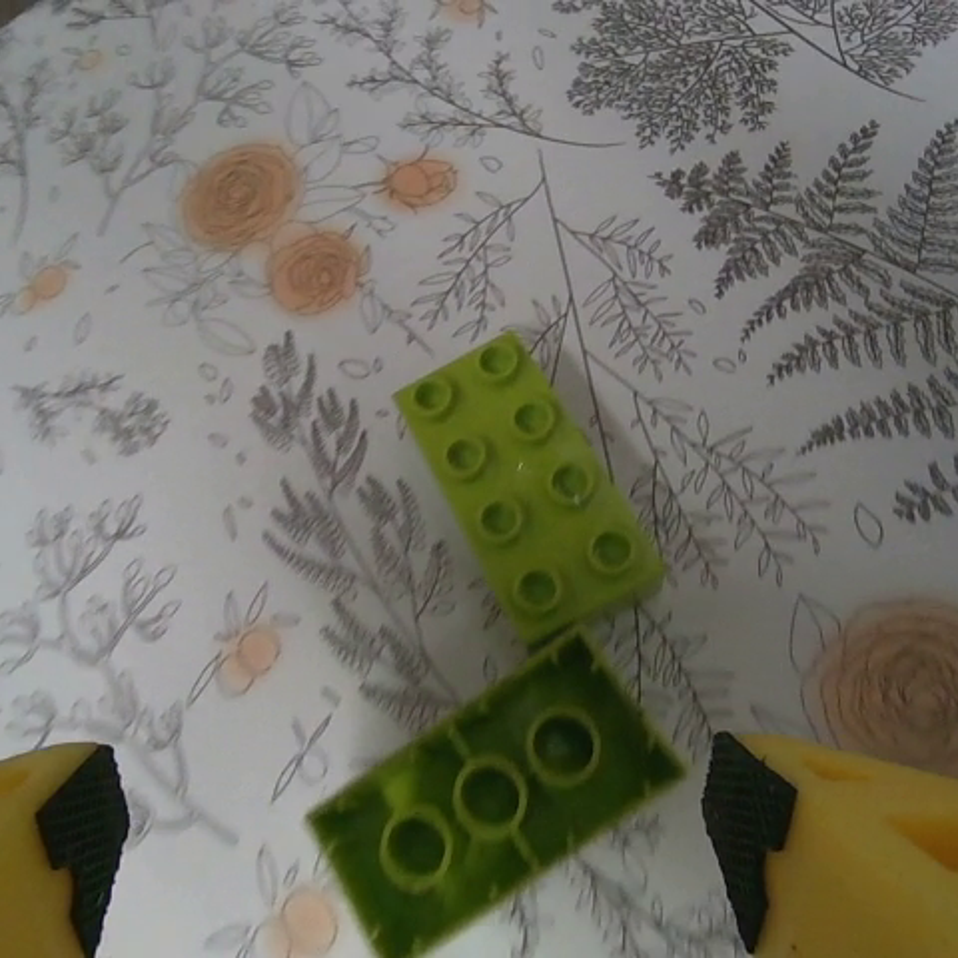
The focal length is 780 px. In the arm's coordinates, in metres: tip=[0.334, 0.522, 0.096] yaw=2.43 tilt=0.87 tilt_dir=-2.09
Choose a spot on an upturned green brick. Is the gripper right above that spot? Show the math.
Upturned green brick: pixel (495, 809)
Spot straight below the gripper: (479, 788)
Error right in the image ≈ 0.003 m
Error up in the image ≈ -0.004 m
Image right, in the arm's axes = (cos(yaw), sin(yaw)) = (cos(2.43), sin(2.43)) = (-0.757, 0.653)
Image up, in the arm's axes = (-sin(yaw), cos(yaw)) = (-0.653, -0.757)
Move = error right * image right + error up * image up = 0.003 * (-0.757, 0.653) + (-0.004) * (-0.653, -0.757) = (0.000, 0.005) m
Goal = tip + move = (0.334, 0.522) + (0.000, 0.005) = (0.334, 0.527) m
Length of the move = sqrt(0.000^2 + 0.005^2) = 0.005 m
Lined up (within 0.02 m)? 0.005 < 0.02, so yes
